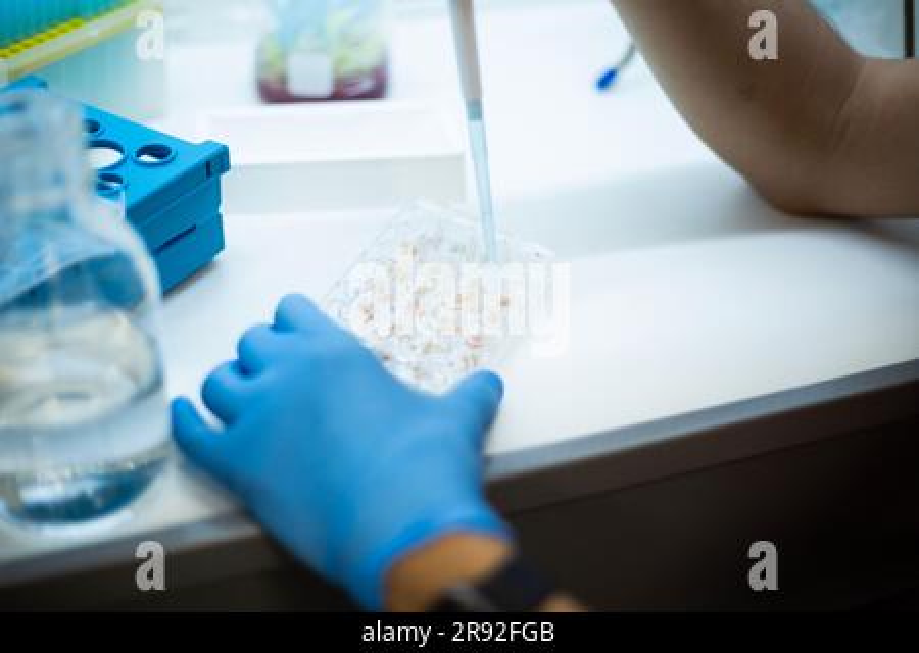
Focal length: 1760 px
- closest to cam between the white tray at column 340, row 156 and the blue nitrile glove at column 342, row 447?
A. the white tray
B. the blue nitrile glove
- B
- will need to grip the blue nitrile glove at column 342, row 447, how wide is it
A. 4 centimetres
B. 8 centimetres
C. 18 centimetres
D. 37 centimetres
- B
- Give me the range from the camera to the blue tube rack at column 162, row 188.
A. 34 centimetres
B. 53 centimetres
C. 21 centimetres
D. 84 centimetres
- D
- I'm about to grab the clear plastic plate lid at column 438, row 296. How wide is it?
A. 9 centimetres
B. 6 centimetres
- A
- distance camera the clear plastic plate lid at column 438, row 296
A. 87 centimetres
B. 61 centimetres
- A
